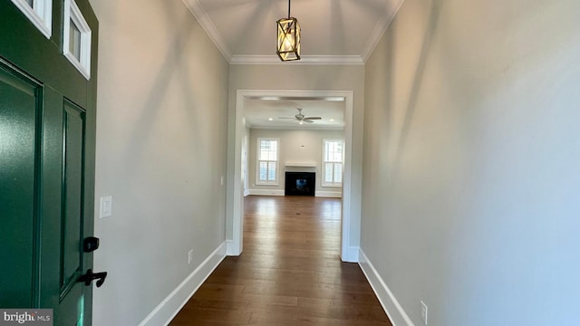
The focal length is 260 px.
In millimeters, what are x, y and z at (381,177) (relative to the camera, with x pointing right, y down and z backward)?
(960, 148, -2730)

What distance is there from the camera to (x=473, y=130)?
1233mm

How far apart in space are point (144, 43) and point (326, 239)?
4.01 meters

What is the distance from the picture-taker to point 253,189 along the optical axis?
10.8 m

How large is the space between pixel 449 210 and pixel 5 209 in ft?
5.65

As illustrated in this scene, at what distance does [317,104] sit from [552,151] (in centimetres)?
586

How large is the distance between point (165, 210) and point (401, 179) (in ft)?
6.44

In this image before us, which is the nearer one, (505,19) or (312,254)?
(505,19)

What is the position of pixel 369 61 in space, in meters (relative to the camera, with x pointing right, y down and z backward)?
(1.01, -1.30, -3.29)

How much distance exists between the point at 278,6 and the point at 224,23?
71 cm

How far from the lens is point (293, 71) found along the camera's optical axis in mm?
3646

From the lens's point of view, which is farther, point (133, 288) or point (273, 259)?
point (273, 259)

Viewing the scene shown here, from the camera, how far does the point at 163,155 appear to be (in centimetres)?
205

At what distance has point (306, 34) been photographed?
2977 millimetres

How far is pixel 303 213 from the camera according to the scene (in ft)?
23.2

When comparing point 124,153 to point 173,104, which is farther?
point 173,104

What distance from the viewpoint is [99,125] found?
1.37 meters

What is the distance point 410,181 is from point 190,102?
6.84ft

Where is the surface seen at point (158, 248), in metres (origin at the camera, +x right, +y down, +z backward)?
(-1.02, 0.67, -2.01)

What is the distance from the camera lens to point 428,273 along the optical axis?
5.42ft

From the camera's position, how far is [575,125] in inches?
30.1

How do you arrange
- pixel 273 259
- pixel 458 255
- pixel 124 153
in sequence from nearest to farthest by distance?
1. pixel 458 255
2. pixel 124 153
3. pixel 273 259

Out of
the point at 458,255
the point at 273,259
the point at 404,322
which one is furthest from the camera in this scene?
the point at 273,259
